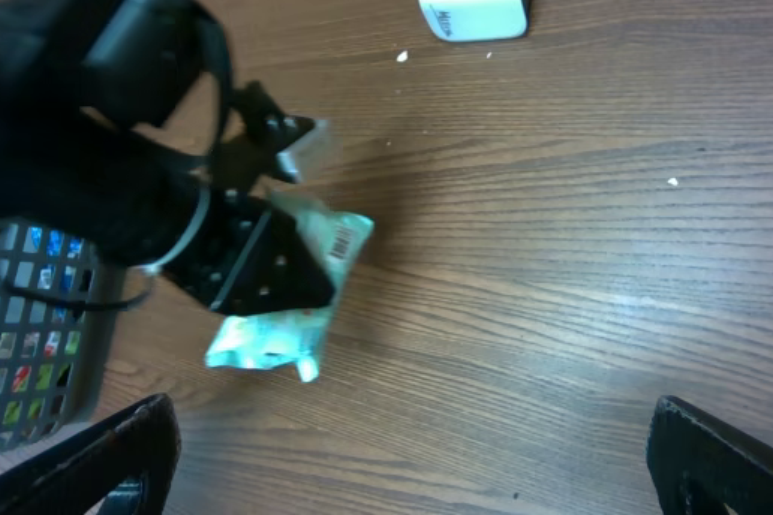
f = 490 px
Which way must you shift to be aligned with the teal packet: left or right? Left
What's the along-axis gap between the gripper tips and the teal packet? A rough figure will do. Spell it out. Two hundred twenty-four millimetres
